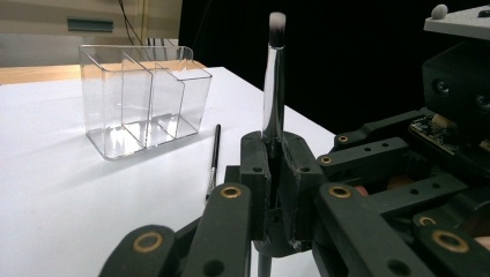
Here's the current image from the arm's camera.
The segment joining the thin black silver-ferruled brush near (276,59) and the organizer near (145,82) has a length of 19.0 centimetres.
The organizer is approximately 13.1 centimetres in width.
